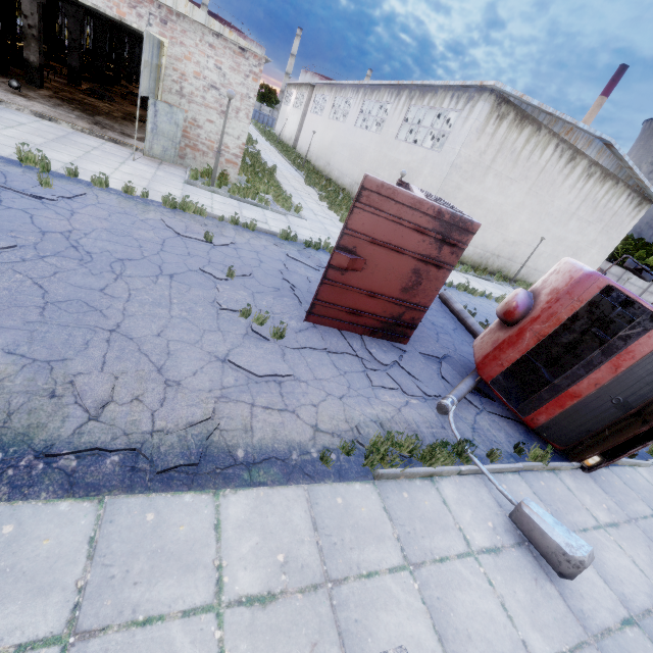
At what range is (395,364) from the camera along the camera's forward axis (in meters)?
7.04

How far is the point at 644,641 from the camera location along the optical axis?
3873 mm

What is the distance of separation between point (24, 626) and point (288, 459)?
2.46 metres

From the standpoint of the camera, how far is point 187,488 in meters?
3.34

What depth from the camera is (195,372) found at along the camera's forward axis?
4.67 meters

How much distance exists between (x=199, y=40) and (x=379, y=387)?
14.6m

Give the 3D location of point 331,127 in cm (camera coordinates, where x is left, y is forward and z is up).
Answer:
(-46, 3291, 2010)

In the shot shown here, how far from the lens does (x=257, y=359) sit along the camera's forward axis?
5.36 m

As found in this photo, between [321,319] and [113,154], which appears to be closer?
[321,319]

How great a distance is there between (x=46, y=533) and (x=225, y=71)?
15833mm

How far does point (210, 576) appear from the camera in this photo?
281cm

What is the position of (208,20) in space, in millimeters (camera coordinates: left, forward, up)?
(4289, 11883, 11122)

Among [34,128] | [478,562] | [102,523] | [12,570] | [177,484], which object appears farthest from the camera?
[34,128]

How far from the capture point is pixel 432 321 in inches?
398

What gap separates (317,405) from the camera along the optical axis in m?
5.07

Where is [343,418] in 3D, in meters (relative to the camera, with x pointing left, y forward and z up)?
(-0.26, 5.05, -1.43)

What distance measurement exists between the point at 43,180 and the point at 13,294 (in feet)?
14.9

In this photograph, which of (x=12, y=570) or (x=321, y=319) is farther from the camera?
(x=321, y=319)

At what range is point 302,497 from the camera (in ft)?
12.2

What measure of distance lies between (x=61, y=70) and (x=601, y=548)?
3440cm

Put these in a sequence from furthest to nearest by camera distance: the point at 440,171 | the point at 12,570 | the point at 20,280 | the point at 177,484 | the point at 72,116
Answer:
the point at 440,171 → the point at 72,116 → the point at 20,280 → the point at 177,484 → the point at 12,570

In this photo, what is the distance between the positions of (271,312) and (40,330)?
12.1 ft

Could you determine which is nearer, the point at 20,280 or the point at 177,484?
the point at 177,484
